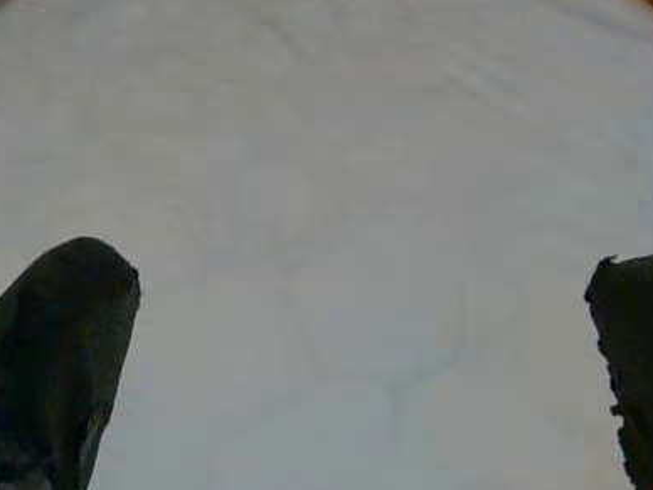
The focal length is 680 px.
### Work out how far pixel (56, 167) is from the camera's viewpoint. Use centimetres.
51.7

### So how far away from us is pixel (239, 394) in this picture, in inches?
13.0

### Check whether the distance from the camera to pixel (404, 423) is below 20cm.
No

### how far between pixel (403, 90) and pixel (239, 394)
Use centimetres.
29.8

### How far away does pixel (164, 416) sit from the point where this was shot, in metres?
0.328

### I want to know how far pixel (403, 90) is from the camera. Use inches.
20.9

